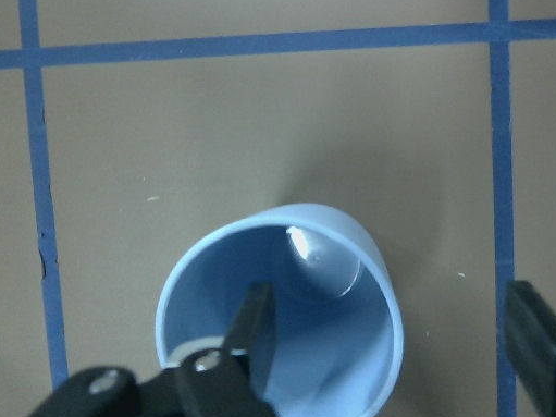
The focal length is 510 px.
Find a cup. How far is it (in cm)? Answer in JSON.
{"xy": [347, 358], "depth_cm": 20.4}
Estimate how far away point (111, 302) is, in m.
0.26
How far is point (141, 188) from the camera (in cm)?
25.7
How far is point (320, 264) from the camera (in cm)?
25.5
